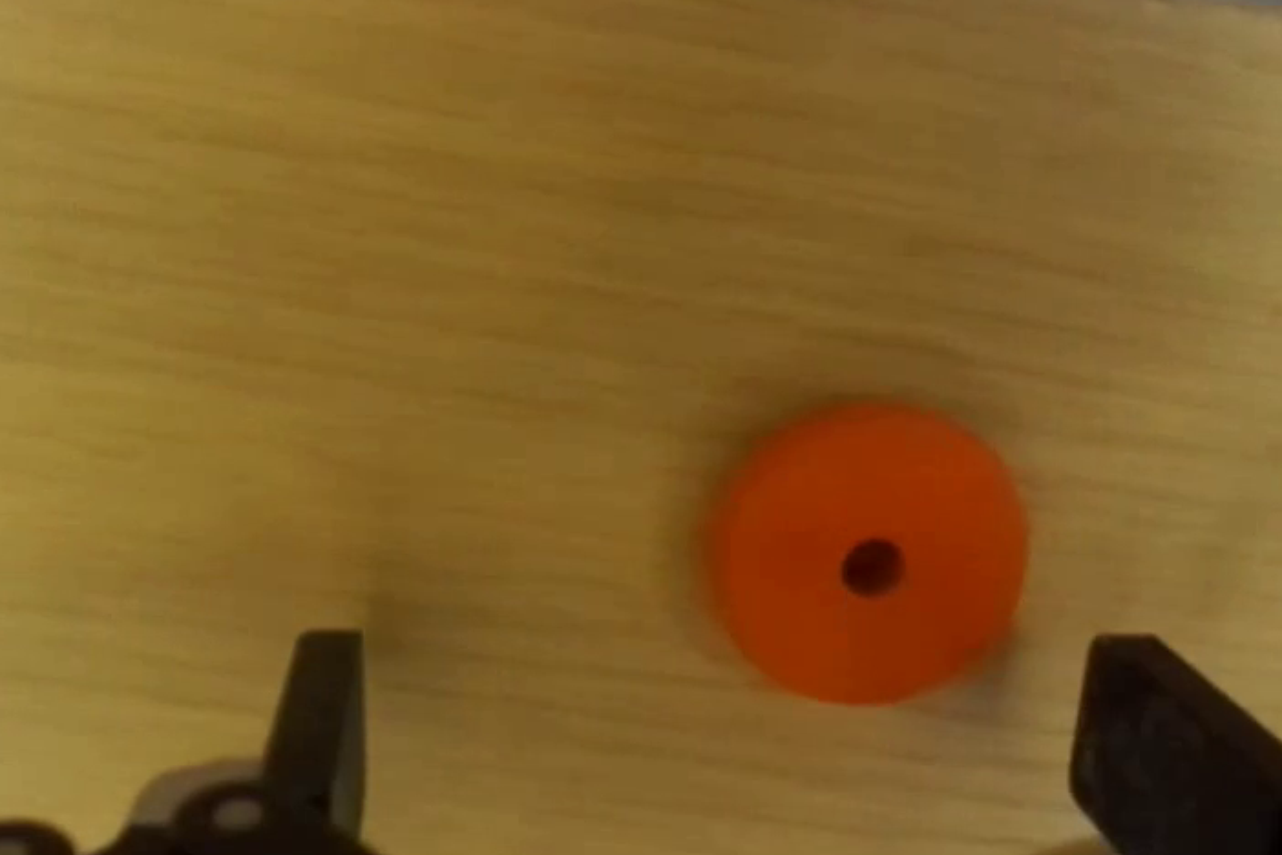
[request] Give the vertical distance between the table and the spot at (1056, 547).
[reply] 0.0 centimetres.
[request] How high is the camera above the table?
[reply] 15.6 centimetres.
